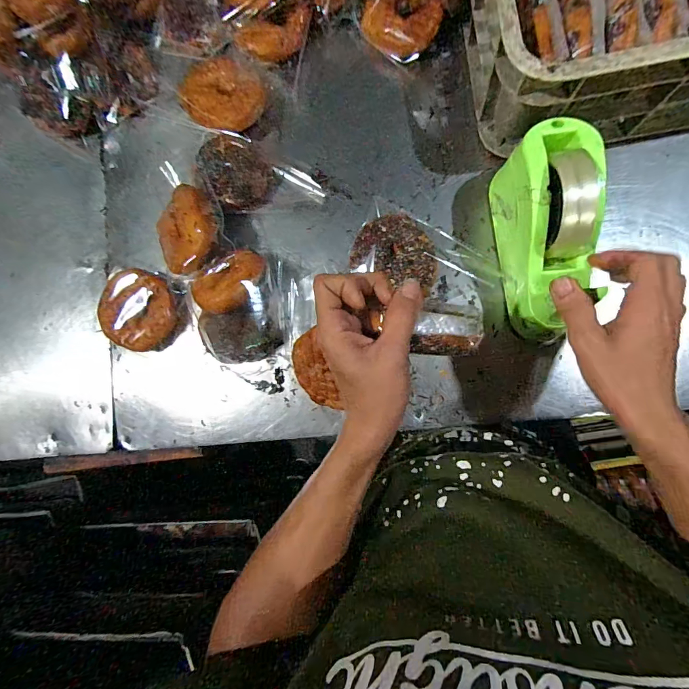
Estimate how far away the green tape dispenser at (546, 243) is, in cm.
38.3
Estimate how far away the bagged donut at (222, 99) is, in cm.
48.0
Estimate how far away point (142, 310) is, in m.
0.476
